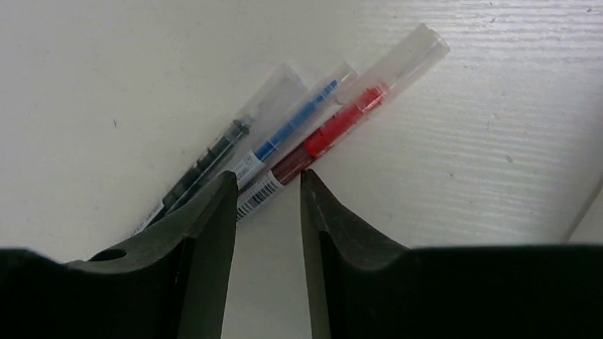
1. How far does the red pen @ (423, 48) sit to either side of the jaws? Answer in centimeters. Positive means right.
6.0
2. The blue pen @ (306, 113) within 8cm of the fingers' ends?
yes
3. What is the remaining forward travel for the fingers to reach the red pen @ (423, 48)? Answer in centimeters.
4.0
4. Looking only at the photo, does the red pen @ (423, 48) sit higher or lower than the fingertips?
higher
